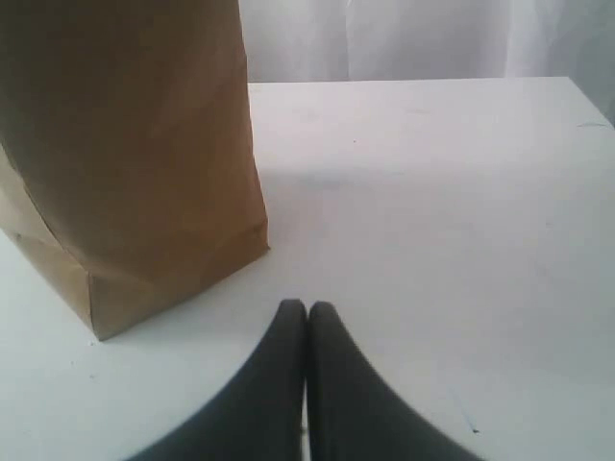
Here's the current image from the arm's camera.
How far away does the spot at (94, 229) sit from the point where this was shot, in centimeters? Roughly is fine.
28 cm

Estimate how far from the lens the spot at (450, 395) is. [centimeters] Roughly is fine.
28 cm

What depth does the camera see the spot at (511, 262) at, in centimeters? Roughly is fine.
37 cm

depth of the spot at (521, 34)
[centimeters] Roughly is fine.
72 cm

I need the depth offset of the spot at (525, 81) relative to the spot at (409, 306), please. [centimeters] Roughly is fine.
33 cm

Please tell me the depth of the spot at (264, 257) as seen from the camera. [centimeters] Roughly is fine.
40 cm

